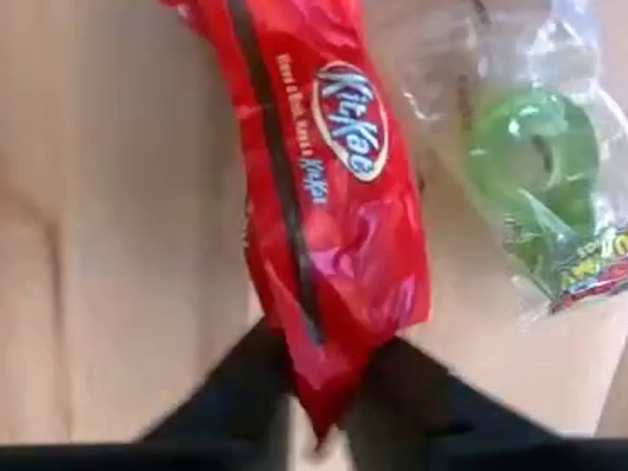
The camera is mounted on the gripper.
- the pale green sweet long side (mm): 35
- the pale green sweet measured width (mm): 23
